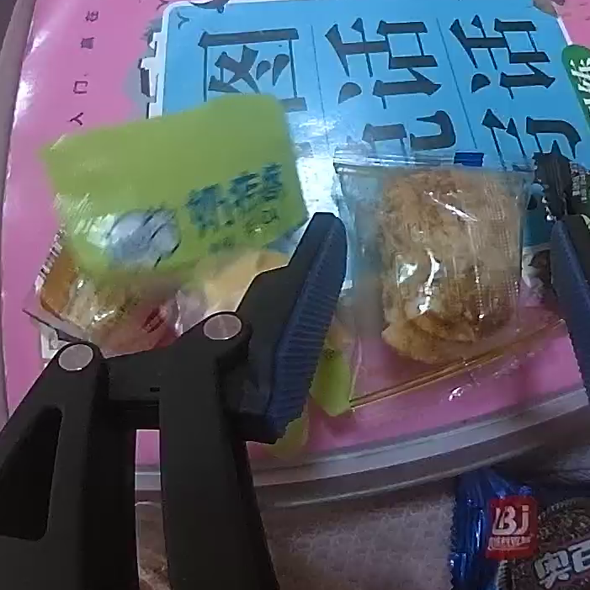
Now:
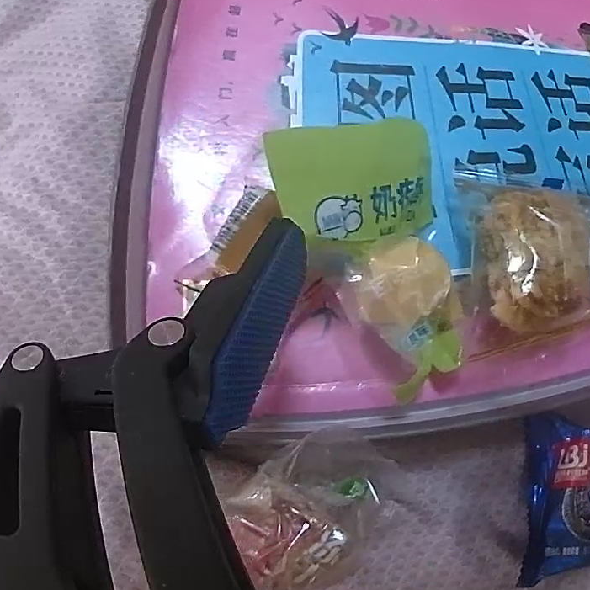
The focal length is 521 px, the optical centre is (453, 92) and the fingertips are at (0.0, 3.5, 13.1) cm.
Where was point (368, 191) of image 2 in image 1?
[183, 197]
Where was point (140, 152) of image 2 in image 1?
out of view
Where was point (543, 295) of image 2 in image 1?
[448, 312]
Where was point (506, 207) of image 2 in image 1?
[397, 196]
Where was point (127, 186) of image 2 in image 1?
out of view
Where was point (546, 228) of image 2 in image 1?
[451, 221]
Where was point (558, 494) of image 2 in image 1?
[492, 566]
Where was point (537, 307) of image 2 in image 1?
[443, 329]
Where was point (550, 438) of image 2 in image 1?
[482, 493]
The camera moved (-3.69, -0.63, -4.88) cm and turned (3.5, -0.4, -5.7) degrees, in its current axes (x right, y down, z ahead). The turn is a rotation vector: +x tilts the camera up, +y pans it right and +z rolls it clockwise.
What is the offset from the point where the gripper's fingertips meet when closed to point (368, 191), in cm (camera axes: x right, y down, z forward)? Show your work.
In image 1: (183, 197)
Lens distortion: too large to triangulate
Depth ≈ 15.7 cm
Right of the camera = (x - centre x) · depth / focal length = (368 - 453) · 15.7 / 521 = -2.6 cm
Down from the camera = (y - centre y) · depth / focal length = (191 - 92) · 15.7 / 521 = 3.0 cm
Offset = (right, down, depth) - fingertips = (-2.6, 3.0, 15.7) - (0.0, 3.5, 13.1) = (-2.6, -0.5, 2.6) cm
Is that point where the fingertips would close? no
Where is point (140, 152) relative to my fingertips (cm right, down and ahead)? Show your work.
In image 1: out of view, so can't triangulate
Depth ≈ 15.9 cm
Right of the camera ≈ -11.1 cm
Down from the camera ≈ 2.1 cm
Offset = (right, down, depth) - fingertips = (-11.1, 2.1, 15.9) - (0.0, 3.5, 13.1) = (-11.1, -1.4, 2.8) cm
Is that point where the fingertips would close? no
